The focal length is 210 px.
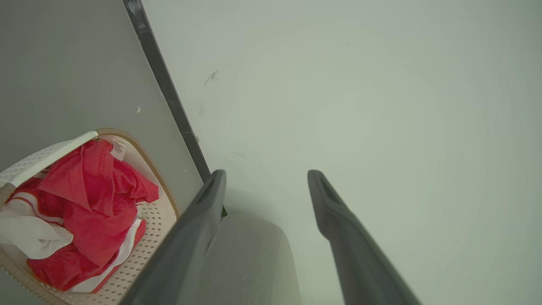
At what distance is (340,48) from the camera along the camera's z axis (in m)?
0.456

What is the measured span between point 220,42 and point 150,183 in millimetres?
356

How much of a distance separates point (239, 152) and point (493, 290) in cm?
113.1

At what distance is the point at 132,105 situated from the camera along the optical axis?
0.502 metres

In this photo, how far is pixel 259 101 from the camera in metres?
0.563

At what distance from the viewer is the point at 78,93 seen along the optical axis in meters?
0.385

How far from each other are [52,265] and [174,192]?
1.131 feet

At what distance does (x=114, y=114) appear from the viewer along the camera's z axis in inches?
18.00

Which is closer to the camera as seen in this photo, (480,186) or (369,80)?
(369,80)

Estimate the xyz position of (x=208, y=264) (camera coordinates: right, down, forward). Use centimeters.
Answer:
(-16.8, 32.2, 56.4)

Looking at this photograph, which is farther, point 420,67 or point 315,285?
point 315,285

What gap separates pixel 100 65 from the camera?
429 millimetres

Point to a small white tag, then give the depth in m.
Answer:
[119, 149], 0.343 m

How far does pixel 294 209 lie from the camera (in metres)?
0.763

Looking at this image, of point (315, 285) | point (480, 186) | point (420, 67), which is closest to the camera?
point (420, 67)

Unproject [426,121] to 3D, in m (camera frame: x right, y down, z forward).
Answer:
(0.378, -0.061, 0.493)

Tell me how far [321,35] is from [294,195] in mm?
494

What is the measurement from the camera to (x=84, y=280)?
32.9 cm
